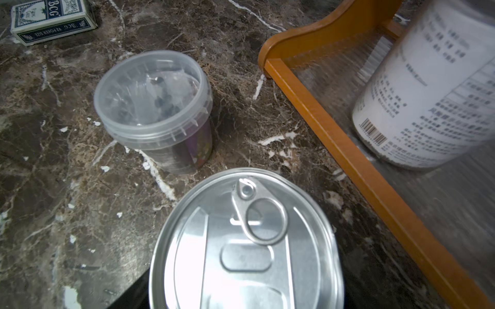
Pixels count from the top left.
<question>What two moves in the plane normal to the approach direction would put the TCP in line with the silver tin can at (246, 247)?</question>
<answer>right 0.0in; up 0.9in</answer>
